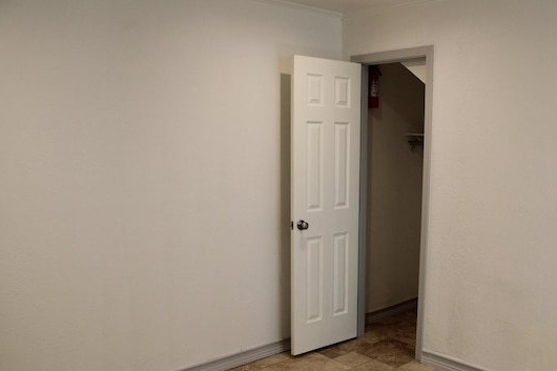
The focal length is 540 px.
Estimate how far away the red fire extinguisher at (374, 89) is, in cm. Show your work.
Endpoints: (374, 65), (374, 108)
Actual size ≈ 34.1 cm
Size in the image = 108 − 65 = 43 px
Distance from the camera = focal length × actual size ÷ size in the image = 540 × 34.1 ÷ 43 = 428.2 cm
